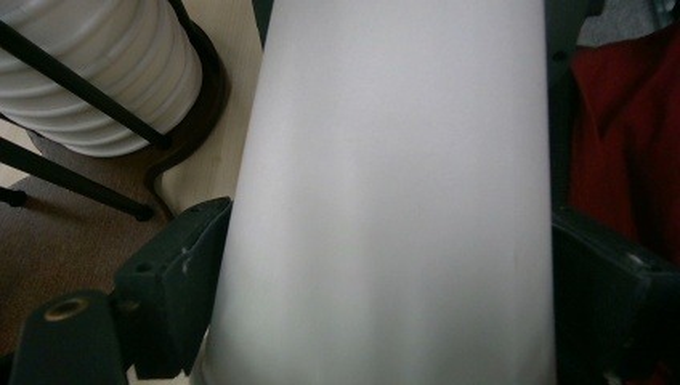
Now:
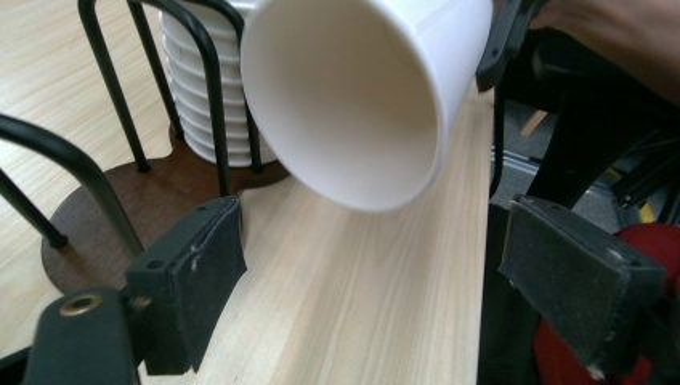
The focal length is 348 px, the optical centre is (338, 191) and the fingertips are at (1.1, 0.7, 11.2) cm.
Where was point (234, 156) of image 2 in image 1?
[122, 142]
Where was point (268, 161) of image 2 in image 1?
[170, 128]
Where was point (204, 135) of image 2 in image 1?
[73, 135]
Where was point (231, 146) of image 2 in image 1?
[109, 134]
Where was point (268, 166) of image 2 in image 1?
[174, 132]
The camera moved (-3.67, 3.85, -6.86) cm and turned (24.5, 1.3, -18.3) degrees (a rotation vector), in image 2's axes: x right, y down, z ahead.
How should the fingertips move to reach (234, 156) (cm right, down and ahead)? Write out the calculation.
Same point in image 1: (122, 142)
Lens distortion: small
With the camera's turn undone = (122, 142) rotated by (-24.5, -1.3, 18.3) degrees = (116, 223)
Disparity in x = 116 - 234 = -118 px
Pixels from centre = 116 - 338 = -222 px
Depth = (focal length · move right - pixels from centre · move ahead) / disparity = (348 · (-3.67) - (-222) · (-6.86)) / (-118) = (-1277.16 - 1522.92) / (-118) = -2800.08 / (-118) = 23.7 cm
Right of the camera = (x - centre x) · depth / focal length = (234 - 338) · 23.7 / 348 = -7.1 cm
Down from the camera = (y - centre y) · depth / focal length = (156 - 191) · 23.7 / 348 = -2.4 cm
Offset = (right, down, depth) - fingertips = (-7.1, -2.4, 23.7) - (1.1, 0.7, 11.2) = (-8.2, -3.1, 12.5) cm
If I closed now, would that point be between the fingertips? no
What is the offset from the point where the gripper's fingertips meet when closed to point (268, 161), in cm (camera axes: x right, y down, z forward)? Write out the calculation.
Same point in image 1: (170, 128)
Lens distortion: small
With the camera's turn undone = (170, 128) rotated by (-24.5, -1.3, 18.3) degrees = (168, 225)
Disparity in x = 168 - 268 = -100 px
Pixels from centre = 168 - 338 = -170 px
Depth = (focal length · move right - pixels from centre · move ahead) / disparity = (348 · (-3.67) - (-170) · (-6.86)) / (-100) = (-1277.16 - 1166.2) / (-100) = -2443.36 / (-100) = 24.4 cm
Right of the camera = (x - centre x) · depth / focal length = (268 - 338) · 24.4 / 348 = -4.9 cm
Down from the camera = (y - centre y) · depth / focal length = (161 - 191) · 24.4 / 348 = -2.1 cm
Offset = (right, down, depth) - fingertips = (-4.9, -2.1, 24.4) - (1.1, 0.7, 11.2) = (-6.0, -2.8, 13.2) cm
If I closed now, would that point be between the fingertips? no
